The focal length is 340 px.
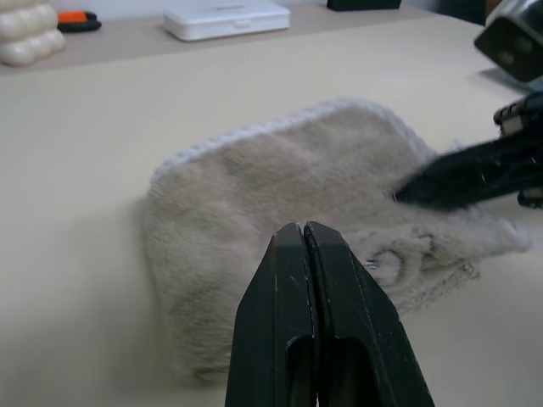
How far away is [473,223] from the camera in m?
0.166

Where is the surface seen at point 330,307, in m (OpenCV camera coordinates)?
(0.011, 0.019, 0.062)

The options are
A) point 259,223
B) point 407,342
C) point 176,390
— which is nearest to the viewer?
point 407,342

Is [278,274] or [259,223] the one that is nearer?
[278,274]

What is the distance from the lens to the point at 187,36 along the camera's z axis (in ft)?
1.527

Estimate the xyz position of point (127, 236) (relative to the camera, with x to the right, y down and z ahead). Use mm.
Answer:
(-80, 18, 187)

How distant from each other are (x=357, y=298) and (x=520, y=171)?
14.3cm

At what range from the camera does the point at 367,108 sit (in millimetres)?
191

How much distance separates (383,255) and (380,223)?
0.095 ft

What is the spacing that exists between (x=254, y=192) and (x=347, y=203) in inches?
1.96

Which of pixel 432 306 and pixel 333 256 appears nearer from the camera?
pixel 333 256

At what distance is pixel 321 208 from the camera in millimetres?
178

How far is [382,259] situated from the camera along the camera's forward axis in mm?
145

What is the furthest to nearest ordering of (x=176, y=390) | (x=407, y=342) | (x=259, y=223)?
(x=259, y=223) → (x=176, y=390) → (x=407, y=342)

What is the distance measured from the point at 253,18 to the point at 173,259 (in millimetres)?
463

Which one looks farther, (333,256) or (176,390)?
(176,390)

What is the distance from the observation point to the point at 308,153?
0.183 metres

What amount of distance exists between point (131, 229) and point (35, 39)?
34.5cm

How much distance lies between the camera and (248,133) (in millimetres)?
179

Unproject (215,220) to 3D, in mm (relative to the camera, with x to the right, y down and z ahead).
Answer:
(-28, 8, 166)

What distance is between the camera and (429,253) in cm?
14.7

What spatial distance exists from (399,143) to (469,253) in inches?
2.68

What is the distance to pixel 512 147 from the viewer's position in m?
0.161
